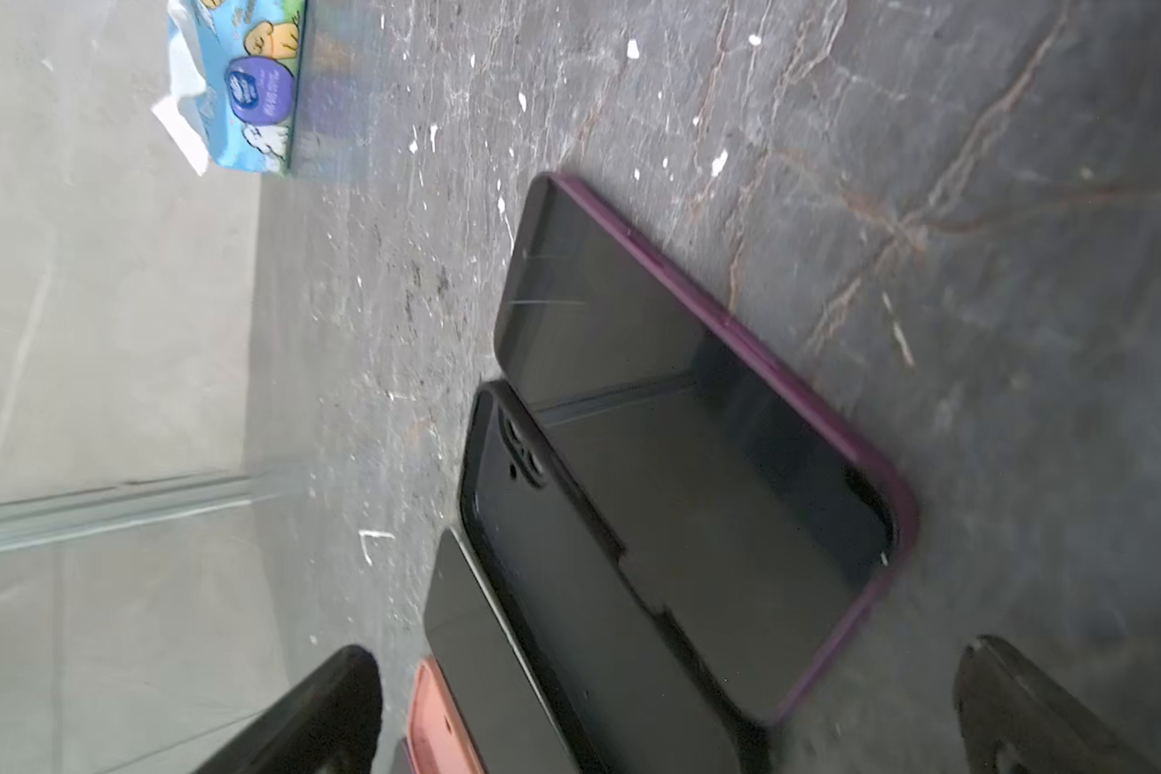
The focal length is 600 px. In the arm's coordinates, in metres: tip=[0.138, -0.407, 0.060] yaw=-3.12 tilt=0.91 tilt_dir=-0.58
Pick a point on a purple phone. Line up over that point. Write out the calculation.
Purple phone: at (762, 516)
Going straight down, the gripper lands at: (824, 600)
Offset right in the image ≈ -0.016 m
Offset up in the image ≈ 0.013 m
Image right, in the arm's axes = (cos(yaw), sin(yaw)) = (cos(-3.12), sin(-3.12)) = (-1.000, -0.022)
Image up, in the arm's axes = (-sin(yaw), cos(yaw)) = (0.022, -1.000)
Move = offset right · image right + offset up · image up = -0.016 · (-1.000, -0.022) + 0.013 · (0.022, -1.000) = (0.016, -0.013) m
Target = tip + move = (0.138, -0.407) + (0.016, -0.013) = (0.154, -0.420) m
Length of the move = √(0.016² + (-0.013)²) = 0.021 m
Lined up before the move (within 0.02 m)? 0.021 ≥ 0.02, so no
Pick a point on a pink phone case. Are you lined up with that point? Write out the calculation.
Pink phone case: at (833, 427)
Going straight down, the gripper lands at: (824, 600)
Offset right in the image ≈ 0.003 m
Offset up in the image ≈ 0.035 m
Image right, in the arm's axes = (cos(yaw), sin(yaw)) = (cos(-3.12), sin(-3.12)) = (-1.000, -0.022)
Image up, in the arm's axes = (-sin(yaw), cos(yaw)) = (0.022, -1.000)
Move = offset right · image right + offset up · image up = 0.003 · (-1.000, -0.022) + 0.035 · (0.022, -1.000) = (-0.002, -0.035) m
Target = tip + move = (0.138, -0.407) + (-0.002, -0.035) = (0.136, -0.442) m
Length of the move = √((-0.002)² + (-0.035)²) = 0.035 m
Lined up (within 0.02 m)? 0.035 ≥ 0.02, so no
